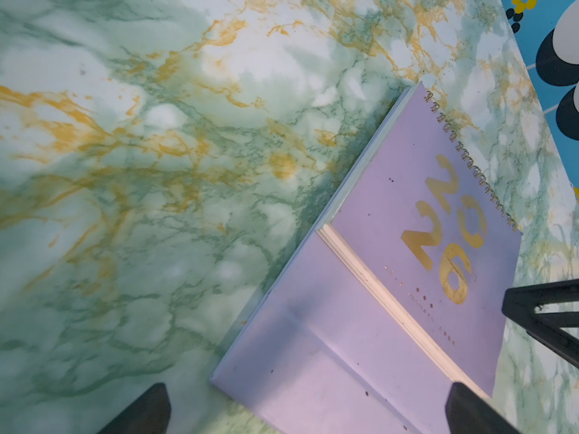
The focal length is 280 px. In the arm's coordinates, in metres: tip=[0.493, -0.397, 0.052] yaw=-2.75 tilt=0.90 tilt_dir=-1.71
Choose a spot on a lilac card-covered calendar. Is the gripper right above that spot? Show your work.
Lilac card-covered calendar: at (377, 320)
Spot straight below the gripper: (266, 383)
Gap right in the image ~ 0.066 m
Gap up in the image ~ 0.024 m
Image right, in the arm's axes = (cos(yaw), sin(yaw)) = (cos(-2.75), sin(-2.75)) = (-0.924, -0.382)
Image up, in the arm's axes = (-sin(yaw), cos(yaw)) = (0.382, -0.924)
Move = gap right * image right + gap up * image up = 0.066 * (-0.924, -0.382) + 0.024 * (0.382, -0.924) = (-0.052, -0.047) m
New position = tip + move = (0.493, -0.397) + (-0.052, -0.047) = (0.441, -0.444) m
Length of the move = sqrt((-0.052)**2 + (-0.047)**2) = 0.070 m
Lined up (within 0.02 m)? 0.070 >= 0.02, so no
